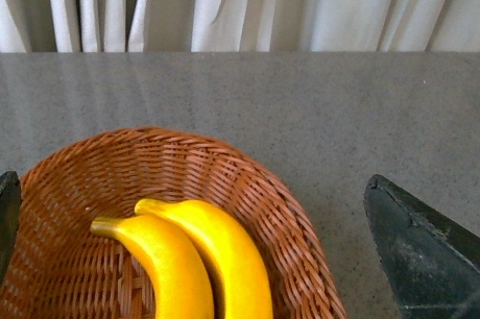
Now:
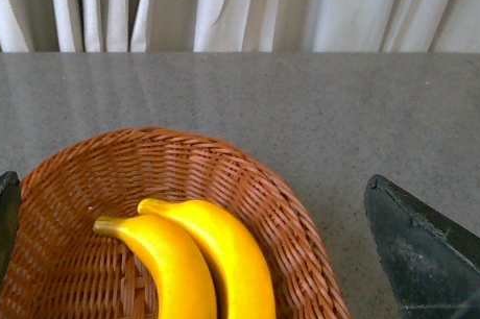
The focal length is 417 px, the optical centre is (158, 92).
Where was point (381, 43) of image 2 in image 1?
[378, 42]
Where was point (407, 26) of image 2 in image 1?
[404, 25]
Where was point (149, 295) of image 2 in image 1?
[146, 296]
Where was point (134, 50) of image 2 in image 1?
[131, 50]
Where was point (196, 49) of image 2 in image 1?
[194, 49]
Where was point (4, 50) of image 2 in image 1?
[1, 51]
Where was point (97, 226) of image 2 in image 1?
[94, 227]
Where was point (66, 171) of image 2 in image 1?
[63, 172]
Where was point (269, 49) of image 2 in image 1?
[267, 49]
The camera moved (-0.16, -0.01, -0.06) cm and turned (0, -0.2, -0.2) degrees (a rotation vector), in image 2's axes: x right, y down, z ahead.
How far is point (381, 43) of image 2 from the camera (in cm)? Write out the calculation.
Same point in image 1: (378, 42)
Lens distortion: small
Without the rotation = (378, 42) rotated by (0, 0.2, 0.2) degrees = (380, 43)
Disparity in x = 380 − 381 = -1 px, too small to triangulate
Estimated depth ≈ 64.1 cm
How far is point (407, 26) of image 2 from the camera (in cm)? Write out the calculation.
Same point in image 1: (404, 25)
Lens distortion: small
Without the rotation = (404, 25) rotated by (0, 0.2, 0.2) degrees = (406, 26)
Disparity in x = 406 − 407 = -1 px, too small to triangulate
Estimated depth ≈ 61.6 cm
